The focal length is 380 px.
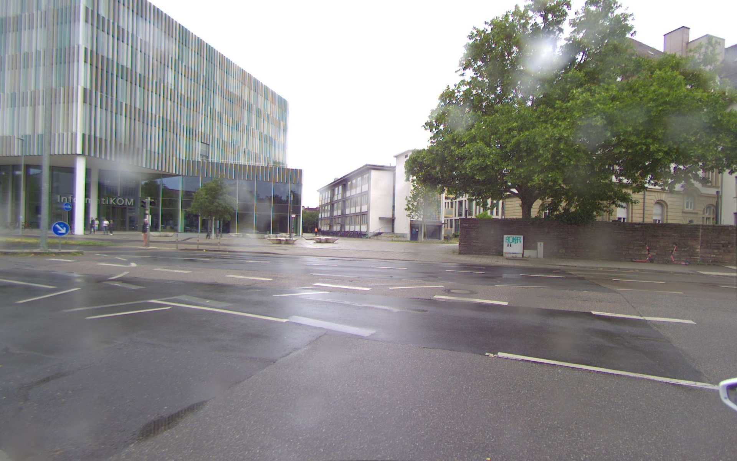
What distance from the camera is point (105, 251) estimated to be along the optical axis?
15.5m

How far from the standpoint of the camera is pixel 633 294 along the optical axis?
8379 mm

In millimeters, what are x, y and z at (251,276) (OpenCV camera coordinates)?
(-3028, 1043, 9575)

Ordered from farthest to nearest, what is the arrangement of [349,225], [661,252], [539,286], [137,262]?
[349,225] → [661,252] → [137,262] → [539,286]

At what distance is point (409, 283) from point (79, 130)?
148 ft

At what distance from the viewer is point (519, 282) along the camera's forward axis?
954cm

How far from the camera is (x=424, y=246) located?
26907 millimetres

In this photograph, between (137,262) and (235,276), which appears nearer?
(235,276)

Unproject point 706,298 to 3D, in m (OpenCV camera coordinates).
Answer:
(7.10, 1.32, 8.00)

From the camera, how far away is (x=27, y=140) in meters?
40.9

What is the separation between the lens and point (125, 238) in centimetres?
2719

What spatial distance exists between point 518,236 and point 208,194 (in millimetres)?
27984

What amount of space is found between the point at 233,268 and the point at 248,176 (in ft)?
159

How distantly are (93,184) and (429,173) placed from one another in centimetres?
4498

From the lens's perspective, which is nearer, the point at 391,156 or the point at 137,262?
the point at 137,262

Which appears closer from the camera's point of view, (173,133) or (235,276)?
(235,276)

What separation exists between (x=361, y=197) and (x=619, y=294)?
55571 mm

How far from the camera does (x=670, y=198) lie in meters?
37.4

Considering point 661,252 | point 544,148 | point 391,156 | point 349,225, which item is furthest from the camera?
point 349,225

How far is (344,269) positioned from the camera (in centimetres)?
1130

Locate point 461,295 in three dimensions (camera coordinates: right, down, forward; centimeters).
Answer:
(186, 122, 775)

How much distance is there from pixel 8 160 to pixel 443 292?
6324 cm

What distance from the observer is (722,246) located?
21897mm
